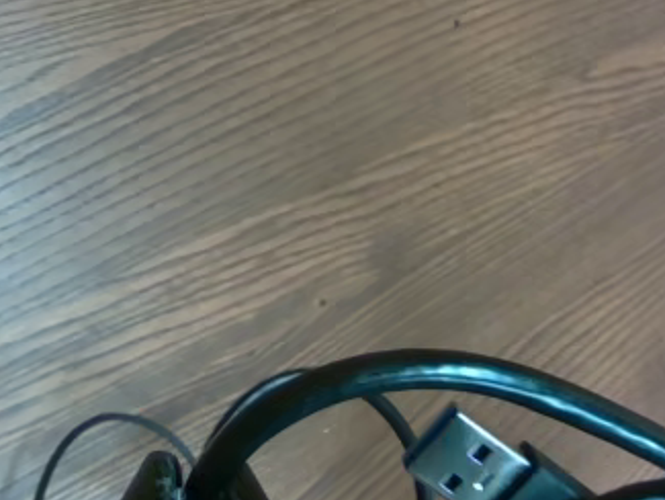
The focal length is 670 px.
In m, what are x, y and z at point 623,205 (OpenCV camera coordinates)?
(0.243, -0.038, 0.623)

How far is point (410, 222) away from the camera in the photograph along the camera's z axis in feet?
1.565

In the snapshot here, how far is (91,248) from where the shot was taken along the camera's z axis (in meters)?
0.340

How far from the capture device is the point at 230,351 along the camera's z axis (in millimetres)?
385

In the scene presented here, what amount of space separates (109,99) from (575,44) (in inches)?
16.51

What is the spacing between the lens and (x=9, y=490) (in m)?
0.305

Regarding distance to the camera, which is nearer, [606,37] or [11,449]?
[11,449]

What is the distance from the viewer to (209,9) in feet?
1.302

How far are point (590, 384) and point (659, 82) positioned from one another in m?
0.293

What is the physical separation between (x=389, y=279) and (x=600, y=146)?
0.860 ft

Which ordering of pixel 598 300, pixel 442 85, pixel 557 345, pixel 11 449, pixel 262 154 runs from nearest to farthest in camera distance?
pixel 11 449, pixel 262 154, pixel 442 85, pixel 557 345, pixel 598 300

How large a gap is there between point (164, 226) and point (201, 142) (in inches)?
2.20

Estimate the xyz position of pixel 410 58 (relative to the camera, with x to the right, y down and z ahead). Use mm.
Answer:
(53, -136, 491)

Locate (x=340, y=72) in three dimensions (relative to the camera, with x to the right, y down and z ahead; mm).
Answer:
(4, -118, 452)

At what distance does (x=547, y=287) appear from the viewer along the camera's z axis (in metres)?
0.557

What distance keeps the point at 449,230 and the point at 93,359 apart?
0.273m

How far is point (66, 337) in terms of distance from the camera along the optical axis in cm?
32.9

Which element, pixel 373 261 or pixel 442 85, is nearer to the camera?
pixel 373 261

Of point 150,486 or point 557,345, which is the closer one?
point 150,486

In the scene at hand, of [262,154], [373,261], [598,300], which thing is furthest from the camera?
[598,300]

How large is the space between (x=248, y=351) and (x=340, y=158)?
0.465 ft

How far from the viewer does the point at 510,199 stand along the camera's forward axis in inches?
21.26

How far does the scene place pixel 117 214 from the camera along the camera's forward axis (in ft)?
1.151
